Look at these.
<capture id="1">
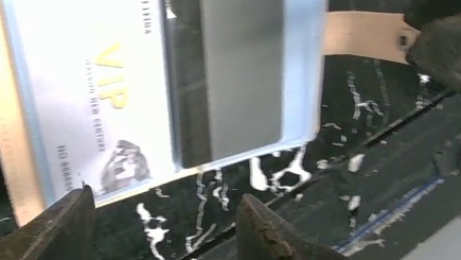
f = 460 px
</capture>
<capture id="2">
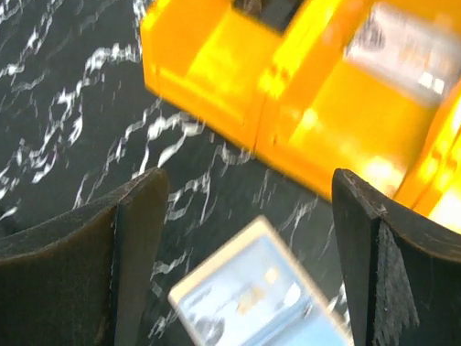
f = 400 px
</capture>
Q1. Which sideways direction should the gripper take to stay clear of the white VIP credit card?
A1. left

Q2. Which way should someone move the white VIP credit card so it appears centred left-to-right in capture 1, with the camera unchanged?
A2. right

